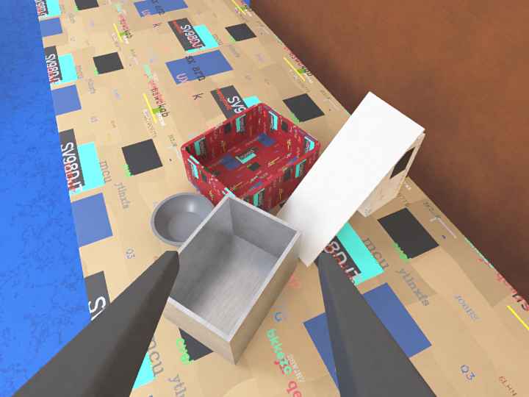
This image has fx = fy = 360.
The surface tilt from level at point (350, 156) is 47°.
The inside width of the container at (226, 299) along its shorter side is 10 centimeters.
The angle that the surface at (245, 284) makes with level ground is 0°.
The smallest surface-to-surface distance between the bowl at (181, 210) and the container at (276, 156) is 1 centimeter.
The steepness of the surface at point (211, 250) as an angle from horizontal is 90°.
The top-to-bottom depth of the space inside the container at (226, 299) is 9 centimeters.
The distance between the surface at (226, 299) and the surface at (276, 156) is 27 centimeters.
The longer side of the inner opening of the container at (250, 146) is 16 centimeters.
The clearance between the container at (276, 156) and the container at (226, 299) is 1 centimeter.
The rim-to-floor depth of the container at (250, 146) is 6 centimeters.
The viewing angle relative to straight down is 38°.
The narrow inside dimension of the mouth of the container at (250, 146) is 14 centimeters.
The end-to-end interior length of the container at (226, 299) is 14 centimeters.
